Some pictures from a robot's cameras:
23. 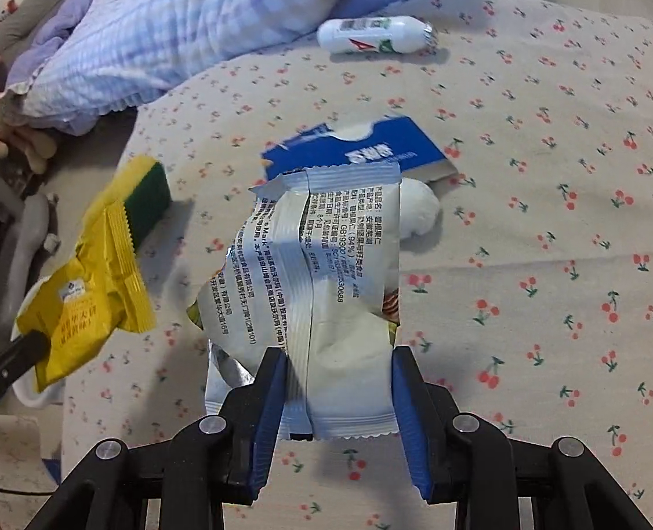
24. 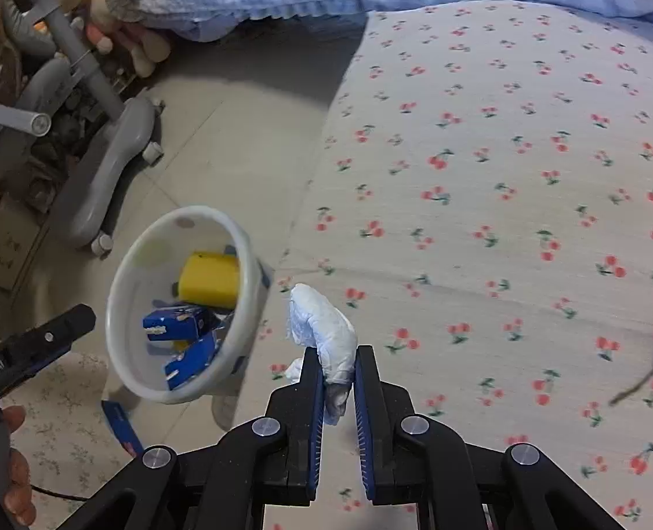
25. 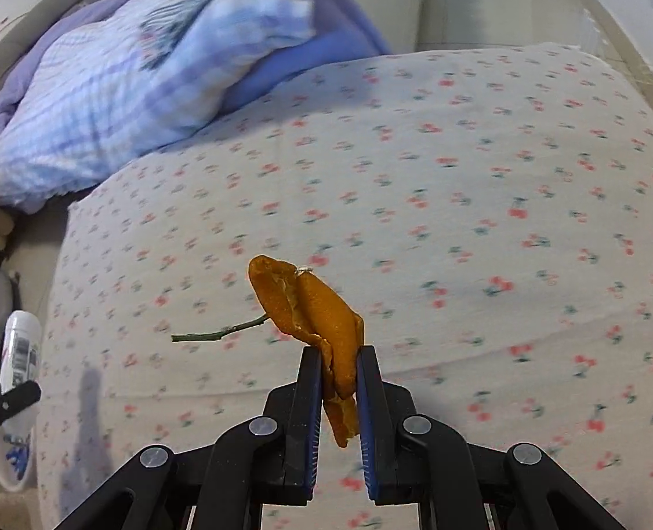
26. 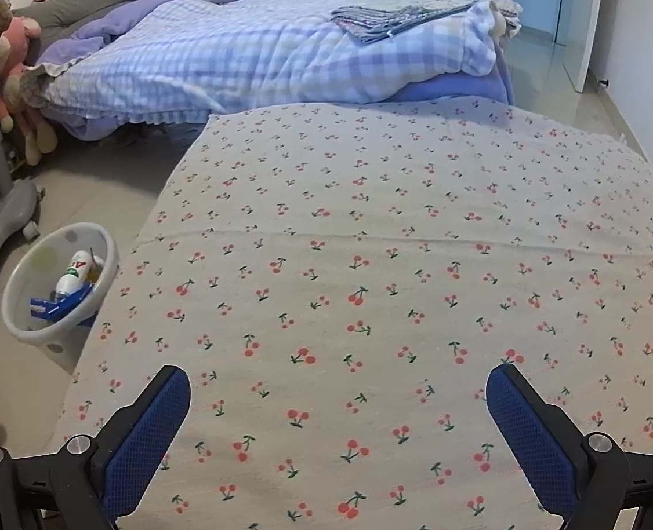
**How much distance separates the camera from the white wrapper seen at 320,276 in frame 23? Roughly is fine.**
115 mm

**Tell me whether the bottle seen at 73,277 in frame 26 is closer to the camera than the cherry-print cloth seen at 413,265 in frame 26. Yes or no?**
no

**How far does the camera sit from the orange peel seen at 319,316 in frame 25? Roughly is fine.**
115 mm

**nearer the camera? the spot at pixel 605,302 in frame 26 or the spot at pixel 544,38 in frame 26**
the spot at pixel 605,302 in frame 26

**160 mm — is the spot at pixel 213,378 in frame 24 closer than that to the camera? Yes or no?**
no

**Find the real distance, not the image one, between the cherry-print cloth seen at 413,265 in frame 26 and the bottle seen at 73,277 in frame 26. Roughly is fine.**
406 mm

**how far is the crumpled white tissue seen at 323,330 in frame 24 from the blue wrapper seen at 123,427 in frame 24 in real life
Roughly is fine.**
741 mm

